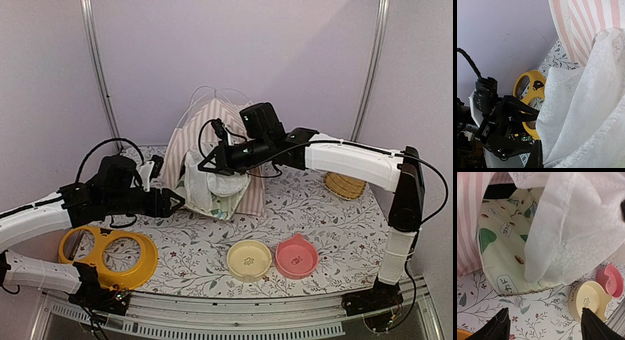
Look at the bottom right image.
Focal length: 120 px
Centering the tool tip on the cream bowl at (588, 301) calls for a sideways translation of 12.9cm to the right.
In the camera picture, the jaws need to travel toward the pet tent at (466, 224) by going up.
The left/right gap between the gripper fingers and the pet tent at (466, 224) measures 10.8cm to the left.
